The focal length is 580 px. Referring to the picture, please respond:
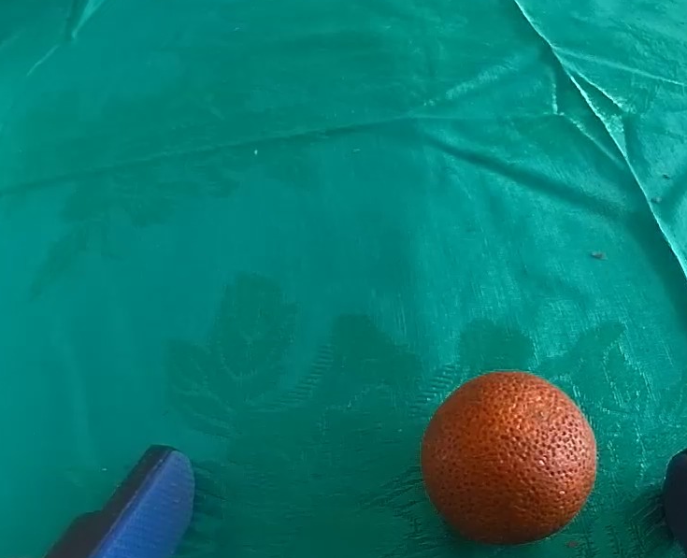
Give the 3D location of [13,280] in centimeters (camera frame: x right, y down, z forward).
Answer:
(-10.5, 0.0, 16.1)

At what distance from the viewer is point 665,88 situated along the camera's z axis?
0.181 meters

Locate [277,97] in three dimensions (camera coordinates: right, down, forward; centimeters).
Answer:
(-2.5, -6.4, 19.7)

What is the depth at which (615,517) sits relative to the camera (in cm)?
9.9

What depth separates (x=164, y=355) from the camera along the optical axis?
0.137 metres

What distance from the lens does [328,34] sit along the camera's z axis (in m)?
0.223

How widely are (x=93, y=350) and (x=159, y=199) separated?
2.12 inches

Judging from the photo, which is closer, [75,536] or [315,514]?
[75,536]

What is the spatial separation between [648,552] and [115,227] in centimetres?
16.5

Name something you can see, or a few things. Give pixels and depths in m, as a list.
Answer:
- orange (508, 456): 0.084 m
- tablecloth (337, 160): 0.172 m

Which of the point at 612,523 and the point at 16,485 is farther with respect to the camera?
the point at 16,485

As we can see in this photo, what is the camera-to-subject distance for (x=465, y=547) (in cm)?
10.1

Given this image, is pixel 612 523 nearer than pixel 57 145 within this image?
Yes

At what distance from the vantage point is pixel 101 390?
0.133 metres

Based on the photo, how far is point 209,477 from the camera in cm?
11.7

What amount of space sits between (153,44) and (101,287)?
0.464 feet

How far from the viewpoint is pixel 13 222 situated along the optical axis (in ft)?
0.583

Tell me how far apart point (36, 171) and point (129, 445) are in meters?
0.124
